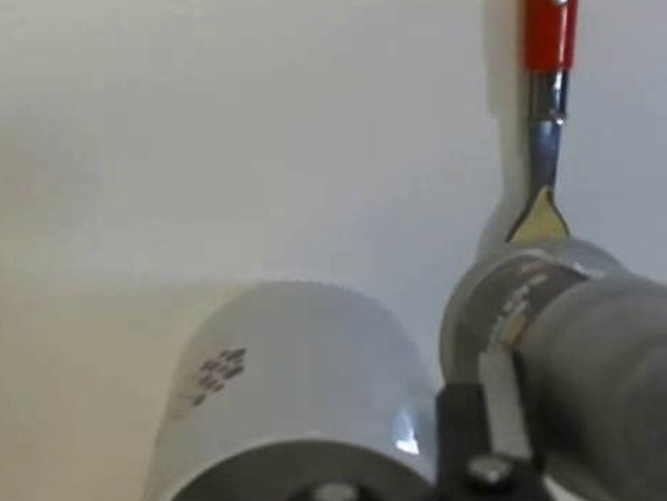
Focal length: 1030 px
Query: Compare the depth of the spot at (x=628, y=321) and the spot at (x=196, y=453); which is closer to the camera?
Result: the spot at (x=628, y=321)
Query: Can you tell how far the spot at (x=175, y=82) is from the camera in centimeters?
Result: about 29.6 cm
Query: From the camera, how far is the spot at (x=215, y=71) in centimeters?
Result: about 29.5 cm
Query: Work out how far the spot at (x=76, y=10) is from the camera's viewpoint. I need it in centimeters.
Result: about 29.0 cm
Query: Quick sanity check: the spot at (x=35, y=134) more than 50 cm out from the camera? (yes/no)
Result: no
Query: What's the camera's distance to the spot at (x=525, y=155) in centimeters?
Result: about 30.1 cm
